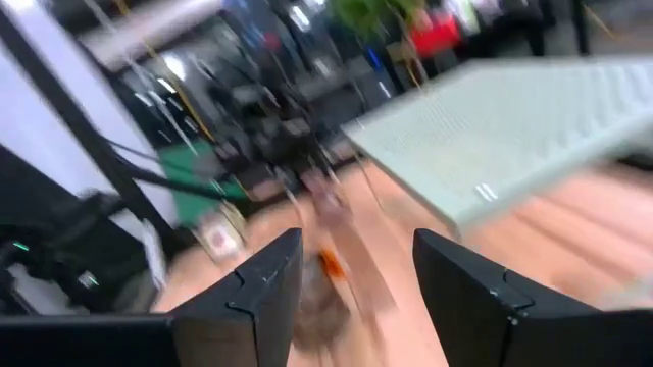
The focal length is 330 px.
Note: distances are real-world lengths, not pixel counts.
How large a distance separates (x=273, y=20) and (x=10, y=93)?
68.65 inches

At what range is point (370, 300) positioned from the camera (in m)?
0.392

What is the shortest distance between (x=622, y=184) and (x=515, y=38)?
2325mm

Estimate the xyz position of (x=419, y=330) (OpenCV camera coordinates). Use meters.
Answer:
(0.087, 0.147, 0.328)

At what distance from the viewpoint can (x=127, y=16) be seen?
270.8 cm

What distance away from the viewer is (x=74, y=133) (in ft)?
2.059

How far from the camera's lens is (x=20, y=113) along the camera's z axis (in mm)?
2065

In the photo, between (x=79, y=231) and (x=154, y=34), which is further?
(x=154, y=34)

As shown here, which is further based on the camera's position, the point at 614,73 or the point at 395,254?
the point at 395,254

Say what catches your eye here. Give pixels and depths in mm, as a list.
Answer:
- green shelf (520, 121): 275 mm

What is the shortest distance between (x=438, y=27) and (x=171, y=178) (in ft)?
6.268

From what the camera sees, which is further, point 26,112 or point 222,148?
point 26,112

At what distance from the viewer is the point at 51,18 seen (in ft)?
8.392

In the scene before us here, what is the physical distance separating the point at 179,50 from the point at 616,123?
3236 millimetres

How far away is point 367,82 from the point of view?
2.483 metres

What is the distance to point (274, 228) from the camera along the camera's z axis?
672 millimetres

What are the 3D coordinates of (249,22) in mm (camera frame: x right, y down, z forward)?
(-614, -1194, 2437)

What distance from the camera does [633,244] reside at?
305mm
